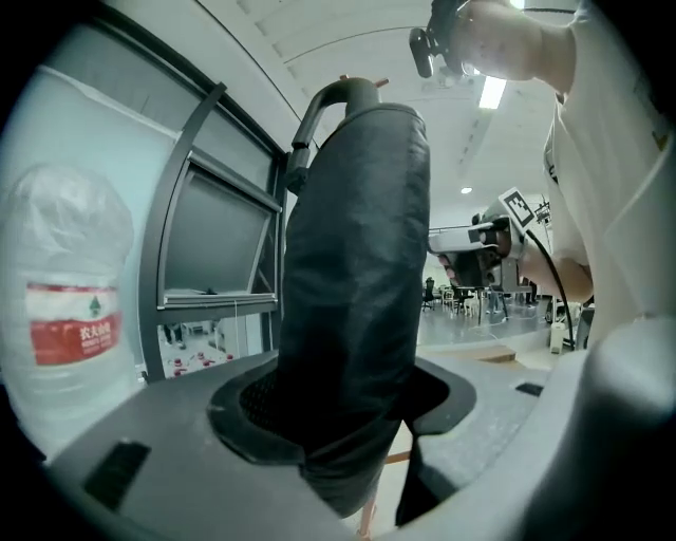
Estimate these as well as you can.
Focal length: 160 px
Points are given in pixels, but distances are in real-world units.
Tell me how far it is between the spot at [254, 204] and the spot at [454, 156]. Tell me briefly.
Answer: Approximately 271.4 cm.
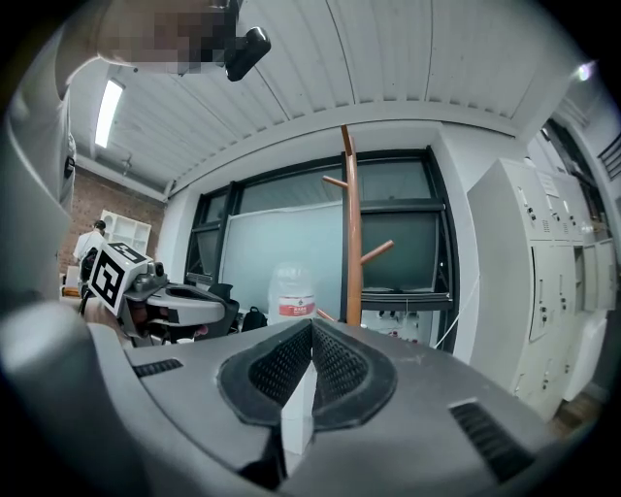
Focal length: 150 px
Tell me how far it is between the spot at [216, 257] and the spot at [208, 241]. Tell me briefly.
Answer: Approximately 55.1 cm.
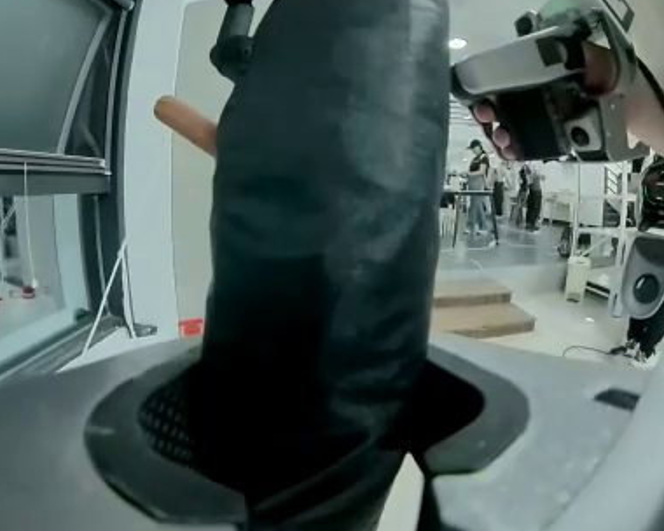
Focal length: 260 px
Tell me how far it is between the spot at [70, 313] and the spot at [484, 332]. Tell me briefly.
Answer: Approximately 258.7 cm.
